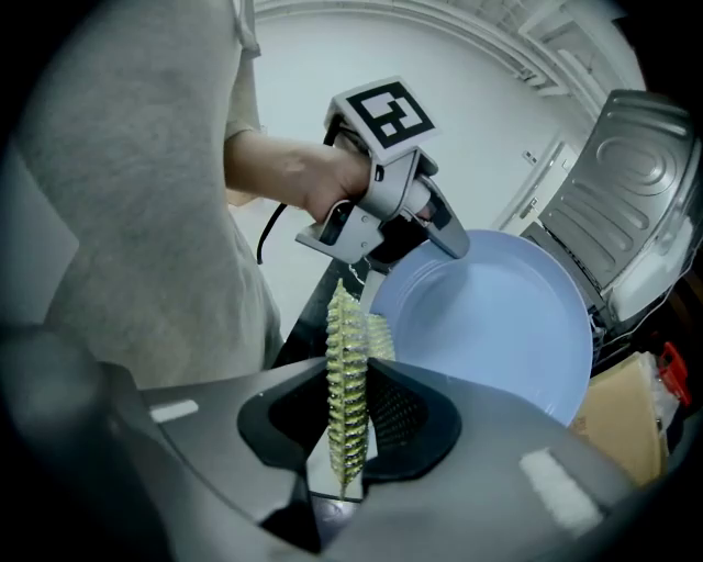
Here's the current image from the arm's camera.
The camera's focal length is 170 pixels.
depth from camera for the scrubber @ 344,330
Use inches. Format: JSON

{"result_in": 3.5}

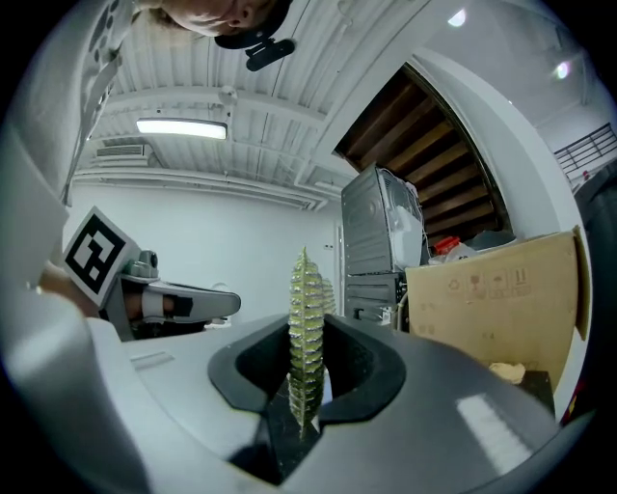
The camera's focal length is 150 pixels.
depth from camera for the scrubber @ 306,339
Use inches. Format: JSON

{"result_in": 3.0}

